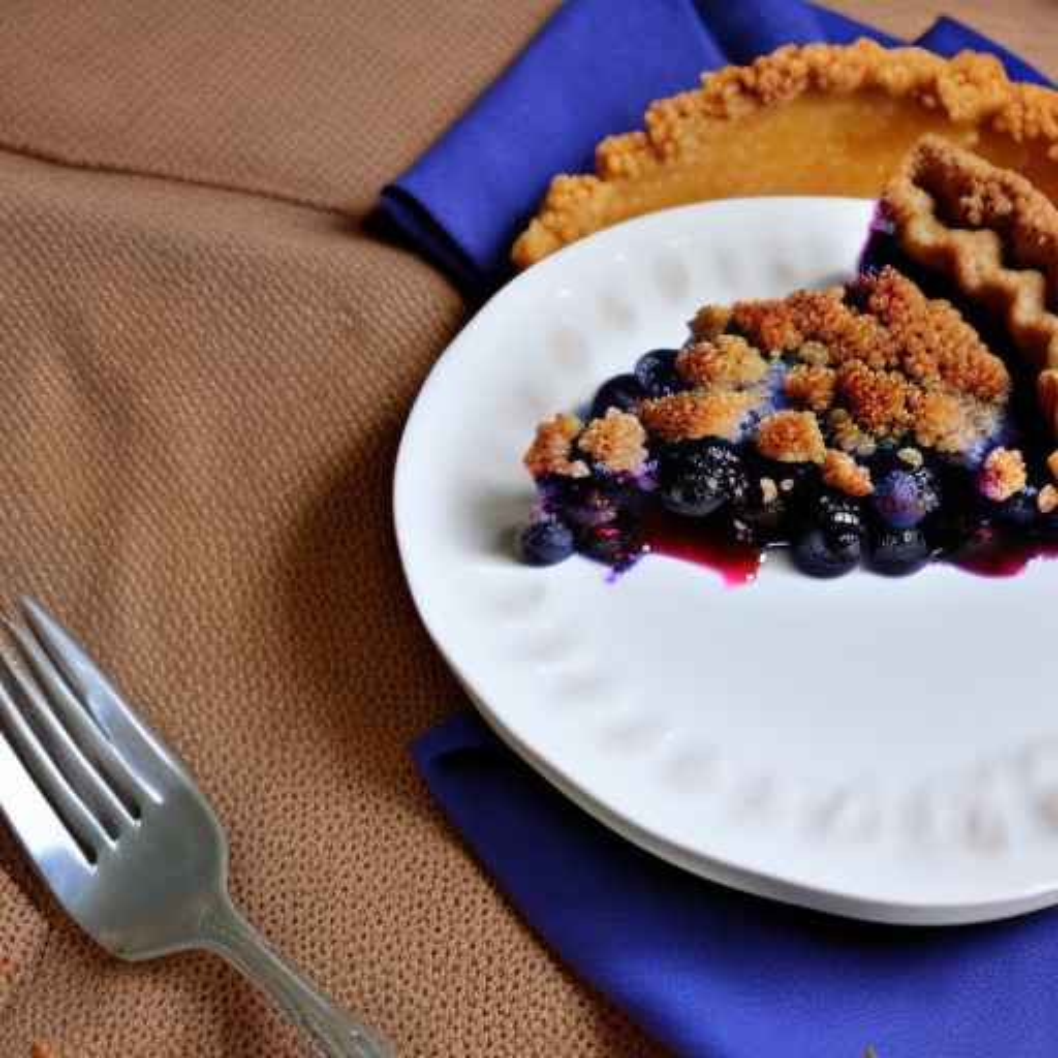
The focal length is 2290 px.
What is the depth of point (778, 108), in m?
0.47
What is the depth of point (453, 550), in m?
0.41
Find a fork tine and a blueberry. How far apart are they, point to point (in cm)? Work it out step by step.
Fork tine: pixel (100, 697), depth ≈ 39.9 cm
Blueberry: pixel (701, 476), depth ≈ 40.2 cm
Gap in the image plane ≈ 11.2 cm
Depth gap = 40.2 - 39.9 = 0.3 cm
Total distance = sqrt(gap in the image plane^2 + depth gap^2) = sqrt(11.2^2 + 0.3^2) = 11.2 cm
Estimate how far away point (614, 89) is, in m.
0.51
